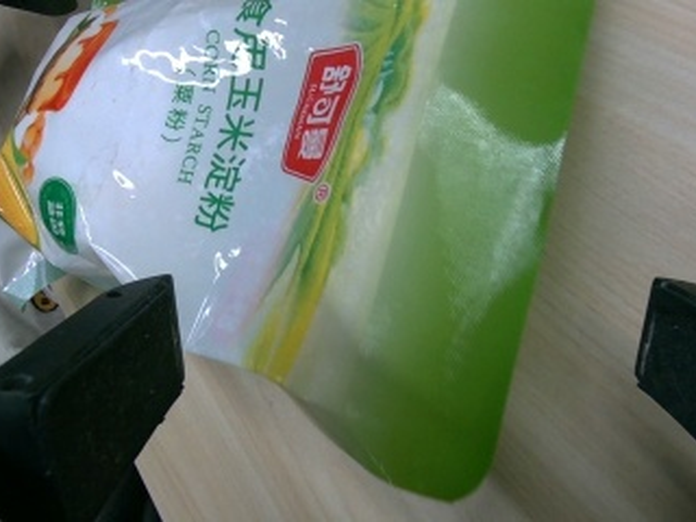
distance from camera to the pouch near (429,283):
10 centimeters.
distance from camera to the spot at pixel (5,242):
18 centimeters.
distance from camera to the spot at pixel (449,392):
10 centimeters.
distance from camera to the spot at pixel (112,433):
7 centimeters.
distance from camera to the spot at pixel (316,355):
10 centimeters.
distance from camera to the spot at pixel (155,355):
8 centimeters.
